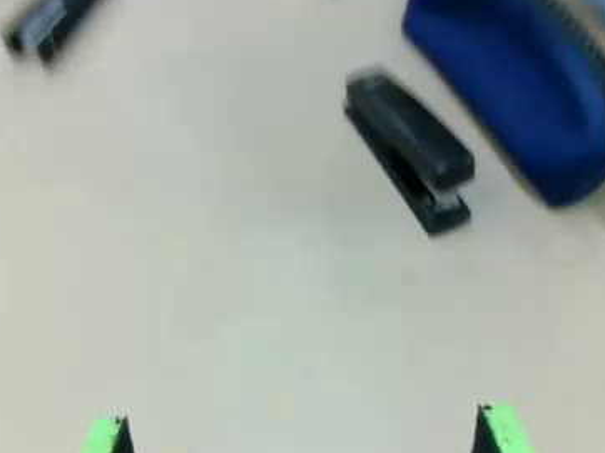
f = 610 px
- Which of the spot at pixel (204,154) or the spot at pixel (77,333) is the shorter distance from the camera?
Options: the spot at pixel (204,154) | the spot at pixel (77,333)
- the spot at pixel (77,333)
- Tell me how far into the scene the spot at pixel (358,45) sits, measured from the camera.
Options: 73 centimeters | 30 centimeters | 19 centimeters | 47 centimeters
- 47 centimeters
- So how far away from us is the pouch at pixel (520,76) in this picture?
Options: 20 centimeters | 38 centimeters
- 38 centimeters
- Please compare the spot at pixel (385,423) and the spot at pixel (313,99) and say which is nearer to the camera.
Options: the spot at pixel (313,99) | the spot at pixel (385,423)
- the spot at pixel (385,423)
